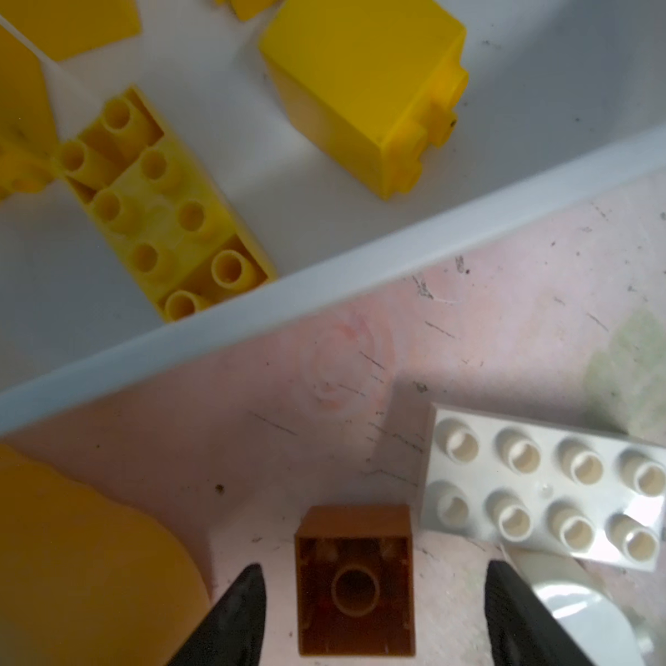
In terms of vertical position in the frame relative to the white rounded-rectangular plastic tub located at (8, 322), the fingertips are further down.
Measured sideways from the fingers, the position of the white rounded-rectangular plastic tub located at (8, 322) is 12 centimetres to the left.
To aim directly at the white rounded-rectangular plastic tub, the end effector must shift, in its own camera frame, up.
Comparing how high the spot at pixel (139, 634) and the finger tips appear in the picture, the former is lower.
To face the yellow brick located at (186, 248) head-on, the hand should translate 5 centimetres to the left and 7 centimetres up.
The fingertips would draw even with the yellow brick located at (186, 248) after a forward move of 4 centimetres.
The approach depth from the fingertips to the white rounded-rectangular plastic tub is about 5 centimetres.
